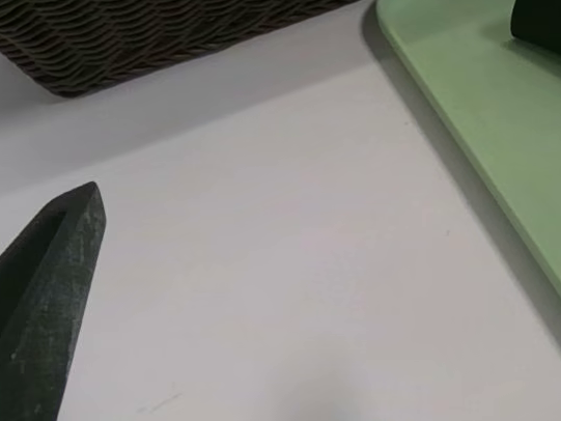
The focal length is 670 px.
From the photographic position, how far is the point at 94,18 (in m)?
0.303

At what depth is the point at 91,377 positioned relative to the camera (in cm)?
25.6

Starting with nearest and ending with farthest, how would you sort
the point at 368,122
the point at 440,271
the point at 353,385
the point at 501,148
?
1. the point at 353,385
2. the point at 440,271
3. the point at 501,148
4. the point at 368,122

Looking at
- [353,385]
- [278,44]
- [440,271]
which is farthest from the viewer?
[278,44]

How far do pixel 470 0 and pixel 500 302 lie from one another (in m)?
0.175

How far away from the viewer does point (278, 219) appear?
0.942 feet

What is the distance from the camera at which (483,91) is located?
12.16 inches

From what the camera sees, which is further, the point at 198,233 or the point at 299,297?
the point at 198,233

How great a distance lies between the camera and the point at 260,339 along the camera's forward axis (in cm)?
25.5

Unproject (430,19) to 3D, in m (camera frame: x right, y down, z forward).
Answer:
(0.077, -0.098, 0.343)

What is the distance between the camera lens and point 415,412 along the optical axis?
229 mm

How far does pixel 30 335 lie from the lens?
0.087 meters

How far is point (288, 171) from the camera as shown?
30.2cm

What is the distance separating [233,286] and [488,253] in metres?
0.102

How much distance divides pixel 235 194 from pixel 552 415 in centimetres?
15.6

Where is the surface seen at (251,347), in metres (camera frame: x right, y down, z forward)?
(-0.011, 0.052, 0.254)

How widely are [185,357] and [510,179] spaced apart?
0.496 feet

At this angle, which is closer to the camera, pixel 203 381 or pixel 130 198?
pixel 203 381

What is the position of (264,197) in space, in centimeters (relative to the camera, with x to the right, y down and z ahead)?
(-0.7, -0.5, 29.5)

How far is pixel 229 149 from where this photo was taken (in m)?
0.315

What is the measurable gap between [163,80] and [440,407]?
0.217 metres

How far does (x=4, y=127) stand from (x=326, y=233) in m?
0.184
